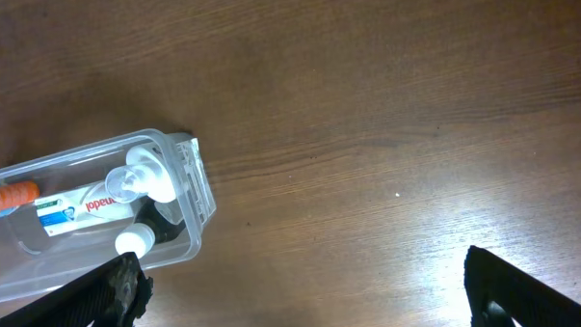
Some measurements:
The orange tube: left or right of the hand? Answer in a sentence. Relative to the end effector, the orange tube falls on the left.
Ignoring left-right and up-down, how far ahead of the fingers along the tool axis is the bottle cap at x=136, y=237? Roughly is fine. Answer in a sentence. Only counting the approach direction, the bottle cap at x=136, y=237 is forward of the fingertip plane by 157 millimetres.
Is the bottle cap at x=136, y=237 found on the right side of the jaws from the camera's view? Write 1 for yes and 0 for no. 0
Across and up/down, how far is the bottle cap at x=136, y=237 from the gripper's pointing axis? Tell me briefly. You'd move 144 millimetres left and 118 millimetres down.
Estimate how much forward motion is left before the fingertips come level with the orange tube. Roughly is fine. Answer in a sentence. Along the tool axis, the orange tube sits beyond the tool tip by 241 millimetres.
